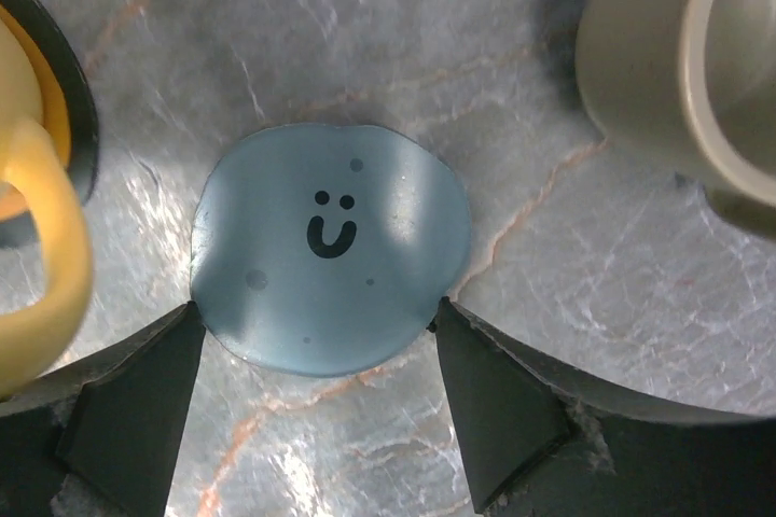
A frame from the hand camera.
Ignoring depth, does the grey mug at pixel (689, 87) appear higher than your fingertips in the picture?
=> yes
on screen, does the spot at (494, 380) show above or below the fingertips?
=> below
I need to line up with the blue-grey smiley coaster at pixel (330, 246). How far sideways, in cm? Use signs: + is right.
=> 0.4
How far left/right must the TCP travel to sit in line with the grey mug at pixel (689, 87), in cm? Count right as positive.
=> 6.5
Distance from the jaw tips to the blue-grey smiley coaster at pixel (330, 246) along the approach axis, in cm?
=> 0.6
